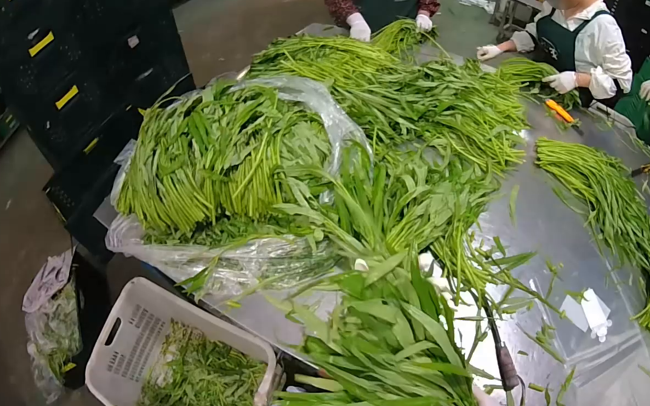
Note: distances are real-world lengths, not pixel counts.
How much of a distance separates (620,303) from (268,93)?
39.56 inches

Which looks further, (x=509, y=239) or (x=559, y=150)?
(x=559, y=150)

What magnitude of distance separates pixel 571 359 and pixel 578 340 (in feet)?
0.183

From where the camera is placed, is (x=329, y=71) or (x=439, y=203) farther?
(x=329, y=71)

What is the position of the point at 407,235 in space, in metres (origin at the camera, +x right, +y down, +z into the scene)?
(0.162, 0.064, 0.647)

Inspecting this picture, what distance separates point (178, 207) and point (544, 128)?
1221 mm

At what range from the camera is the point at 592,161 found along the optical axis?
0.752 m

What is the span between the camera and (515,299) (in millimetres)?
612

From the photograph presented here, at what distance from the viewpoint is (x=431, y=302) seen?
32.9 cm

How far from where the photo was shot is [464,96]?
921mm

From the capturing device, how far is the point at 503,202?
0.770 m

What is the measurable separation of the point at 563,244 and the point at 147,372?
1.448 metres

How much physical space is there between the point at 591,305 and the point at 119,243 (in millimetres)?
1211

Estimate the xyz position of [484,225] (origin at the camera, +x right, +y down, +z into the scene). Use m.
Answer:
(0.377, 0.048, 0.735)

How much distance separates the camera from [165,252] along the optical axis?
0.709m

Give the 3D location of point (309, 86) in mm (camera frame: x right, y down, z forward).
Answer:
(-46, -298, 827)

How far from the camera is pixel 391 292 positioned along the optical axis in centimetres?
35.0

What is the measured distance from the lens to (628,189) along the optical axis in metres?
0.717

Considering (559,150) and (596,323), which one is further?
(559,150)

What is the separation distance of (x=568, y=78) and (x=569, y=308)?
2.949 feet

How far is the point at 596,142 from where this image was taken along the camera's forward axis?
0.945 metres
